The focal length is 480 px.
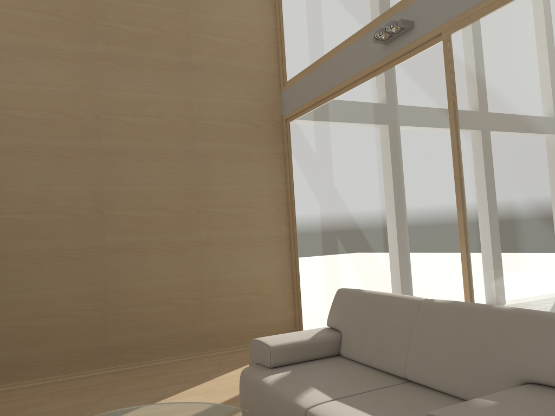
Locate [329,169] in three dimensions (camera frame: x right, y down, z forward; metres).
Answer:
(0.54, -0.40, 4.99)

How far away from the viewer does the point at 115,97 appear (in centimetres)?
503

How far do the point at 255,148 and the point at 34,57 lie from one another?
245 centimetres

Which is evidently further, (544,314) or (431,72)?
(431,72)

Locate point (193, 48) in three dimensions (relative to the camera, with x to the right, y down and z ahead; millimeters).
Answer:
(-949, -1810, 5449)

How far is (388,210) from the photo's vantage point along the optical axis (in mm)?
4148

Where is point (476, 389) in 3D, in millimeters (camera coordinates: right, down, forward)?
(884, 805, 2133)

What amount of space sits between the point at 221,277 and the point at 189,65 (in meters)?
2.40

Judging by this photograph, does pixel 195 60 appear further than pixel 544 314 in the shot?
Yes

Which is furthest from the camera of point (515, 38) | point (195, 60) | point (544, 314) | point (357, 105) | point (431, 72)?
point (195, 60)

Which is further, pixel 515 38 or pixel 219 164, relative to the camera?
pixel 219 164

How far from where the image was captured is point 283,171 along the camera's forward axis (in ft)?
19.1

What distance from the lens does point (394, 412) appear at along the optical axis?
2122 millimetres

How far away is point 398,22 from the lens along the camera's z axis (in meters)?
3.74

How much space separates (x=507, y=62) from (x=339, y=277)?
2604mm

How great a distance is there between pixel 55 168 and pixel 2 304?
1364mm

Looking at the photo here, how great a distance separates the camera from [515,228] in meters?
3.01

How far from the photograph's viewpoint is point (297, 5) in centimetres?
551

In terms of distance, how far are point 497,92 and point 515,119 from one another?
24 cm

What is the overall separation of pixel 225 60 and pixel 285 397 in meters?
4.18

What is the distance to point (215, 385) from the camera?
4.12 m

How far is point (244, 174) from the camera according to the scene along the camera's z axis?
18.3ft

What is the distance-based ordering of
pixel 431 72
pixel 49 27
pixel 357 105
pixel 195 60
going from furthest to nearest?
pixel 195 60 > pixel 49 27 > pixel 357 105 > pixel 431 72
